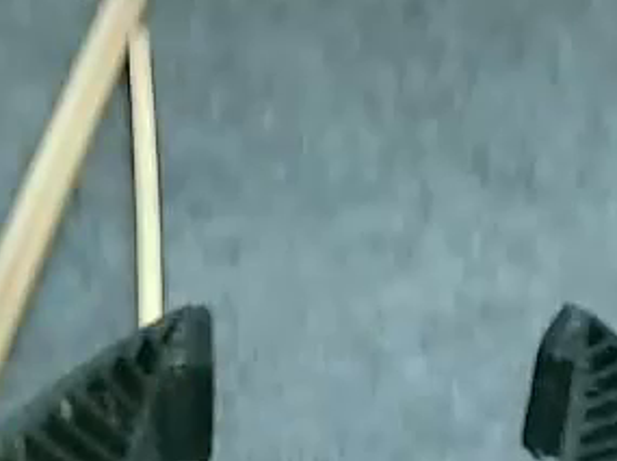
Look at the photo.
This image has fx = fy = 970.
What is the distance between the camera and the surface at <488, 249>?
~24.5 centimetres.
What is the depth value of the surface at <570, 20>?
~27.0 centimetres.
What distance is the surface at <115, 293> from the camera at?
~23.5 centimetres.
